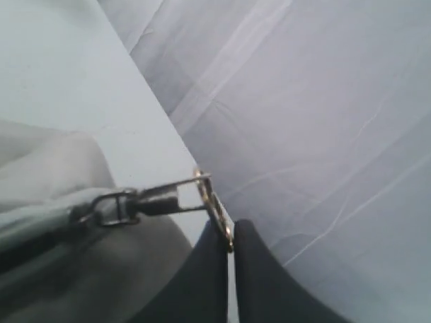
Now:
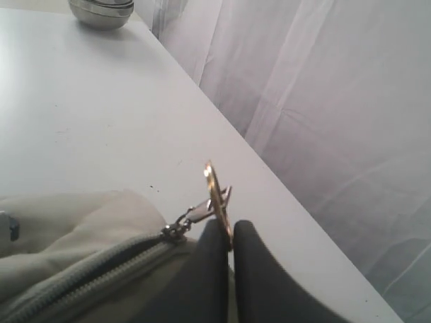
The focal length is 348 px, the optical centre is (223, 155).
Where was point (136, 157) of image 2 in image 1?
[67, 108]
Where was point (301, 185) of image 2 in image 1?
[215, 174]
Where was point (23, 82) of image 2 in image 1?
out of view
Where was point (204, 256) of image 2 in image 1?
on the gripper
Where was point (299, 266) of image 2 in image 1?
hidden
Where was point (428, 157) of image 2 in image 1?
[328, 169]
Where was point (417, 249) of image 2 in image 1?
[303, 243]
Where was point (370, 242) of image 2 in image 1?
[265, 233]
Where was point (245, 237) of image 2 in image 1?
on the gripper
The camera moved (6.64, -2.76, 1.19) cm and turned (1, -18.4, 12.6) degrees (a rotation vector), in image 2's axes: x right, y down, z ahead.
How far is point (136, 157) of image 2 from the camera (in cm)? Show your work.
Same point in image 1: (67, 108)
Lens distortion: small
Without the rotation = (67, 108) rotated by (-1, 18.4, -12.6) degrees = (182, 138)
Shift in x = 182 - 136 = 46 px
Pixels from centre = 182 - 223 = -41 px
Depth = (focal length · move right - pixels from centre · move ahead) / shift = (348 · 6.64 - (-41) · 1.19) / 46 = (2310.72 - (-48.79)) / 46 = 2359.51 / 46 = 51.3 cm
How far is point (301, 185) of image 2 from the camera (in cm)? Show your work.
Same point in image 1: (215, 174)
Lens distortion: small
Without the rotation = (215, 174) rotated by (-1, 18.4, -12.6) degrees = (334, 170)
Shift in x = 334 - 301 = 33 px
Pixels from centre = 334 - 223 = 111 px
Depth = (focal length · move right - pixels from centre · move ahead) / shift = (348 · 6.64 - 111 · 1.19) / 33 = (2310.72 - 132.09) / 33 = 2178.63 / 33 = 66.0 cm
